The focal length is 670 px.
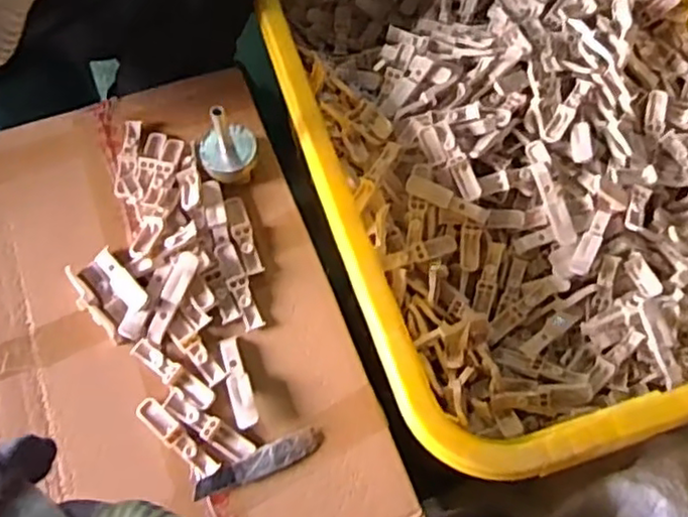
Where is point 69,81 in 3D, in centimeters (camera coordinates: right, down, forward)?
(-50.5, -32.5, 122.5)

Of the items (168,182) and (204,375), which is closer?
(204,375)

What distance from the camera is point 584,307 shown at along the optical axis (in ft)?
2.620

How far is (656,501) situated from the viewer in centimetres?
73.5

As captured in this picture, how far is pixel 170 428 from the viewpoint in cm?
65.6

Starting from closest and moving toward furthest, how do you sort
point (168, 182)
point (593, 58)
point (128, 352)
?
point (128, 352)
point (168, 182)
point (593, 58)

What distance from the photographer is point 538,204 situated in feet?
2.753

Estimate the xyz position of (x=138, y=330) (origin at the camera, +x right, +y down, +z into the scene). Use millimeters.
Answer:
(-218, 76, 701)

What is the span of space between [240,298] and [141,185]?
19.3 cm

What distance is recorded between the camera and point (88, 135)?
0.840 m

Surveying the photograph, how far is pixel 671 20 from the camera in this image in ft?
3.280

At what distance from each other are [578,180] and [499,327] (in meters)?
0.213

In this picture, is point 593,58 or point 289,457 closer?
point 289,457

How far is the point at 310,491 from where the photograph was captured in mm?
638

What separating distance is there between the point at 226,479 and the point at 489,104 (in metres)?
0.551

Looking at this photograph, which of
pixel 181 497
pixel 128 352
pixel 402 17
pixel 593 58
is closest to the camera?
pixel 181 497

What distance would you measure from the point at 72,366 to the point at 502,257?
1.690 ft

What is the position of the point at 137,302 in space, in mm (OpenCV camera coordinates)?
(-221, 48, 709)

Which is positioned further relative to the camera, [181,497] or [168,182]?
[168,182]

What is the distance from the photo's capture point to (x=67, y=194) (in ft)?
2.630

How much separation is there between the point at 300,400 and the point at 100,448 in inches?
8.07

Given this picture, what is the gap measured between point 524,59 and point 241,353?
0.532 m

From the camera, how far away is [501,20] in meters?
0.933
